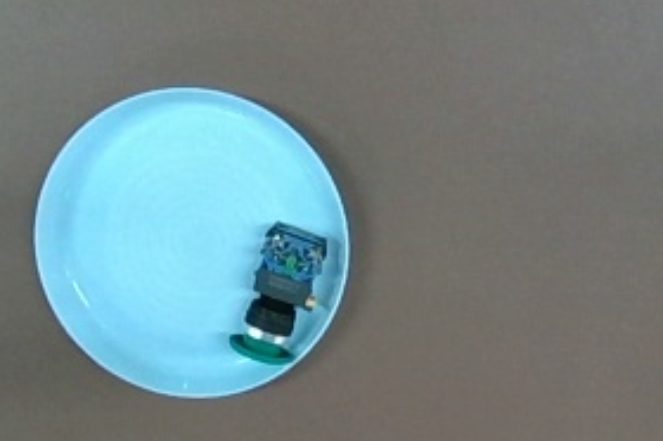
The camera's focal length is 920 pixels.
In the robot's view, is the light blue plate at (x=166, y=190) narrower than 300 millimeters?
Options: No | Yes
Yes
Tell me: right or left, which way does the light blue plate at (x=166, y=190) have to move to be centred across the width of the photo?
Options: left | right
right
